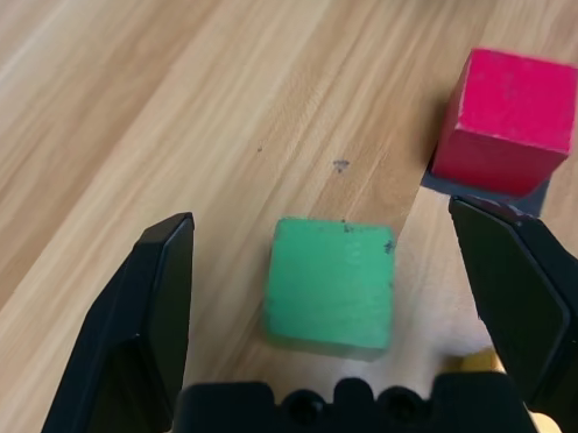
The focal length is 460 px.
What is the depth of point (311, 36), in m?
0.238
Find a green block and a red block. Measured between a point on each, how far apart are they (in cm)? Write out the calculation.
Green block: pixel (330, 286), depth ≈ 14.9 cm
Red block: pixel (506, 135), depth ≈ 16.4 cm
Gap in the image plane ≈ 8.3 cm
Depth gap = 16.4 − 14.9 = 1.5 cm
Distance = √(gap in the image plane² + depth gap²) = √(8.3² + 1.5²) = 8.4 cm
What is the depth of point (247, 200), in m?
0.204
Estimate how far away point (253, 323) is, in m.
0.183
